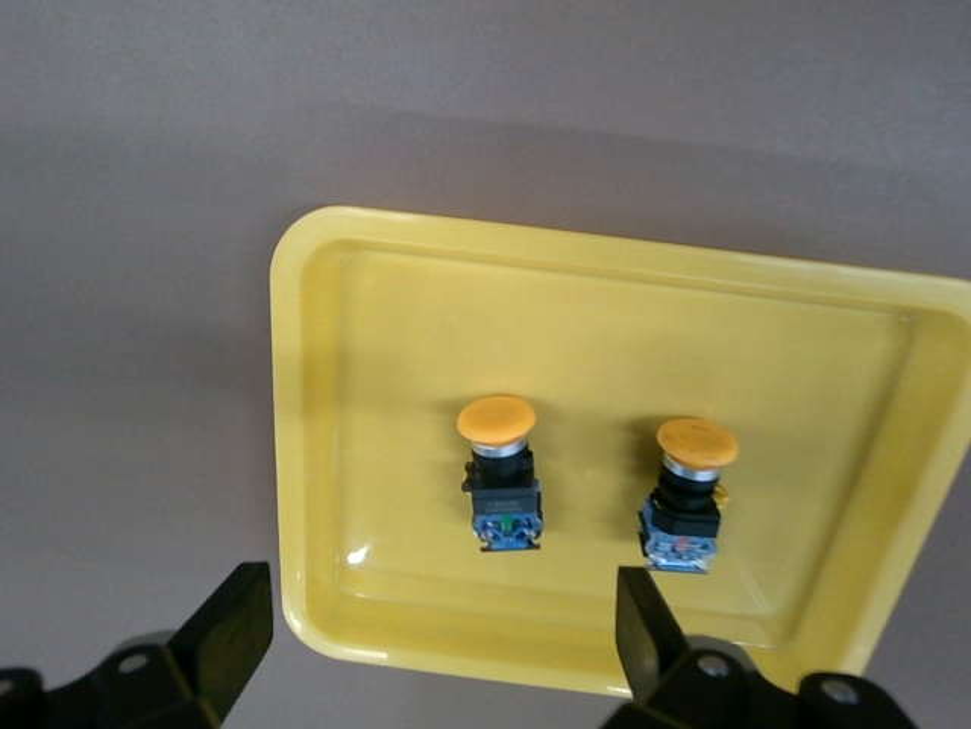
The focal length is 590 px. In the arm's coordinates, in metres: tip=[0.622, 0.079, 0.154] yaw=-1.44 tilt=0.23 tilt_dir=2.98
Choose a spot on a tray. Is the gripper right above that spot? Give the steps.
Tray: pixel (835, 368)
Going straight down, the gripper lands at: (485, 381)
Error right in the picture ≈ 0.178 m
Error up in the picture ≈ 0.010 m
Picture right, in the arm's axes = (cos(yaw), sin(yaw)) = (cos(-1.44), sin(-1.44)) = (0.130, -0.991)
Picture up, in the arm's axes = (-sin(yaw), cos(yaw)) = (0.991, 0.130)
Move = error right × picture right + error up × picture up = 0.178 × (0.130, -0.991) + 0.010 × (0.991, 0.130) = (0.033, -0.175) m
New position = tip + move = (0.622, 0.079) + (0.033, -0.175) = (0.655, -0.096) m
Length of the move = √(0.033² + (-0.175)²) = 0.178 m
Lined up (within 0.02 m)? 0.178 ≥ 0.02, so no
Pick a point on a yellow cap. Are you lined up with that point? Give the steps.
Yellow cap: pixel (493, 421)
Going straight down, the gripper lands at: (485, 381)
Error right in the picture ≈ 0.005 m
Error up in the picture ≈ -0.014 m
Picture right, in the arm's axes = (cos(yaw), sin(yaw)) = (cos(-1.44), sin(-1.44)) = (0.130, -0.991)
Picture up, in the arm's axes = (-sin(yaw), cos(yaw)) = (0.991, 0.130)
Move = error right × picture right + error up × picture up = 0.005 × (0.130, -0.991) + (-0.014) × (0.991, 0.130) = (-0.013, -0.007) m
New position = tip + move = (0.622, 0.079) + (-0.013, -0.007) = (0.609, 0.072) m
Length of the move = √((-0.013)² + (-0.007)²) = 0.015 m
Lined up (within 0.02 m)? 0.015 < 0.02, so yes
